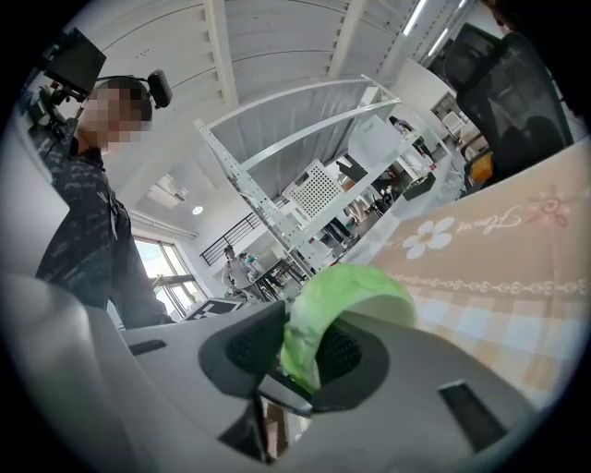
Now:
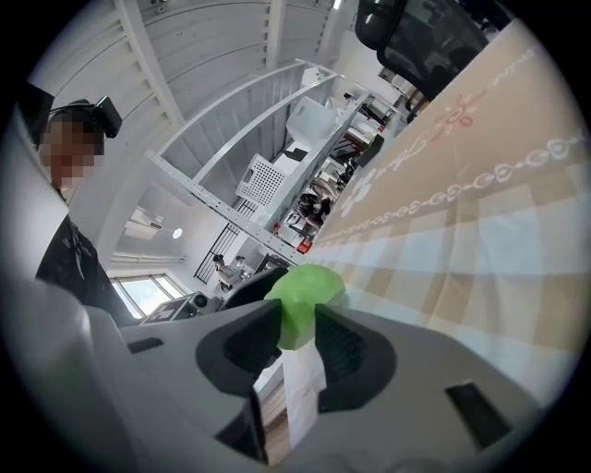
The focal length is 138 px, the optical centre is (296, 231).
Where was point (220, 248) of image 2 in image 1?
[233, 237]
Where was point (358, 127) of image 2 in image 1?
[406, 158]
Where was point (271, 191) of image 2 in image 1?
[322, 203]
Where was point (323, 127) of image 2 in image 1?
[387, 151]
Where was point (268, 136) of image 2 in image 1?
[323, 143]
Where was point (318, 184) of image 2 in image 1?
hidden
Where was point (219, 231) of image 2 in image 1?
[237, 220]
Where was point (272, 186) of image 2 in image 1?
[325, 197]
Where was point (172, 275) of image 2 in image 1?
[180, 248]
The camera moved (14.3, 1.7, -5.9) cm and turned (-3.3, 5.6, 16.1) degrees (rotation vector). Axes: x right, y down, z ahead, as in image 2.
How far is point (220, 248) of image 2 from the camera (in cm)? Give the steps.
Match in image 1: (233, 237)
Lens distortion: too large to triangulate
Depth ~ 616.9 cm
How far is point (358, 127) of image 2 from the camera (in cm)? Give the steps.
Match in image 1: (406, 158)
Lens distortion: too large to triangulate
Depth ~ 157.3 cm
